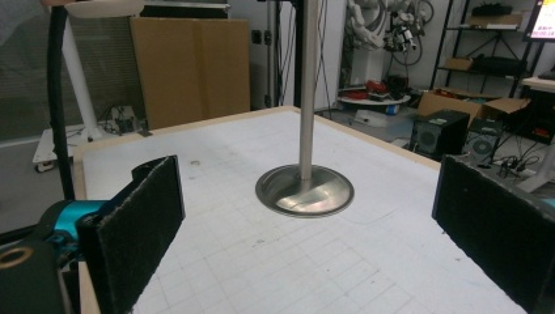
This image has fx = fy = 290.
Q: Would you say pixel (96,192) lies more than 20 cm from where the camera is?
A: Yes
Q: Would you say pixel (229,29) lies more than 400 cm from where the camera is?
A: No
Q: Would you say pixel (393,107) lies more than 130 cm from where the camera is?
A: Yes
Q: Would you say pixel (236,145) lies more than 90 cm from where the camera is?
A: No
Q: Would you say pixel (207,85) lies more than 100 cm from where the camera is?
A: Yes
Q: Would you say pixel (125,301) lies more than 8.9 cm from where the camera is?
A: No
